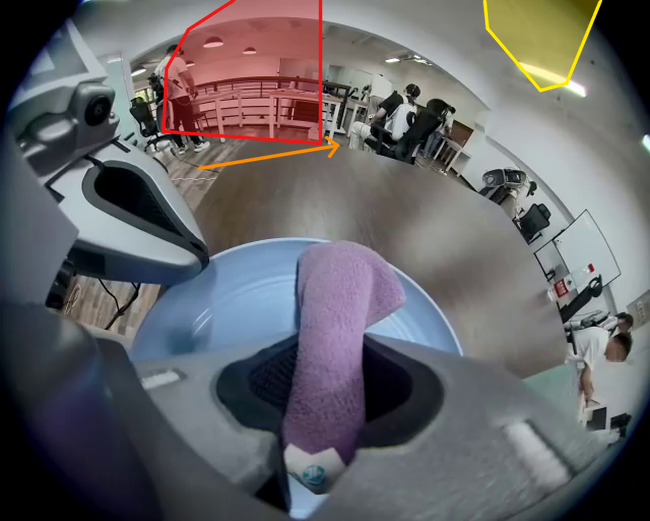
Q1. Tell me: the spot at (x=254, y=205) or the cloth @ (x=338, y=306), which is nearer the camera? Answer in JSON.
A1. {"answer": "cloth @ (x=338, y=306)"}

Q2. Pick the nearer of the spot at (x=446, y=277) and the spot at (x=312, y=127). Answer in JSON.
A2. {"answer": "spot at (x=446, y=277)"}

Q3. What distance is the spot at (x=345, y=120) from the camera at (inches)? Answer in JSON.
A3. {"answer_in": 111.6}

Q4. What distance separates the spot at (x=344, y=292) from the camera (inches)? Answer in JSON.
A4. {"answer_in": 3.8}

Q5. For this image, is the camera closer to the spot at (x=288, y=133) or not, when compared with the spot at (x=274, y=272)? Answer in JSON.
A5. {"answer": false}

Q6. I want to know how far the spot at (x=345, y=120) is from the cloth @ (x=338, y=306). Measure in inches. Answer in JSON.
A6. {"answer_in": 165.0}

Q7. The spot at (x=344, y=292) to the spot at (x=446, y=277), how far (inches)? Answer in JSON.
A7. {"answer_in": 6.8}

